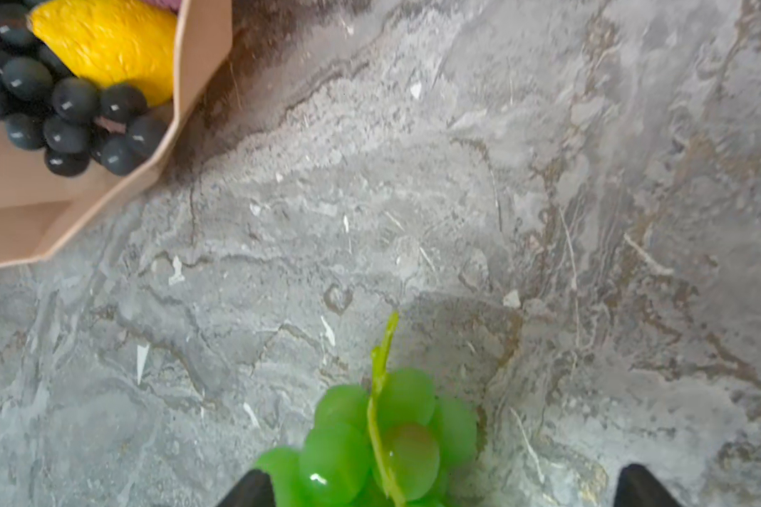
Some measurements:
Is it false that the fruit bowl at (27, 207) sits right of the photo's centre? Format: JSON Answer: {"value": "yes"}
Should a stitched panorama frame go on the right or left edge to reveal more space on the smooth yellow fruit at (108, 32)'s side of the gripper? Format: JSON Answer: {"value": "left"}
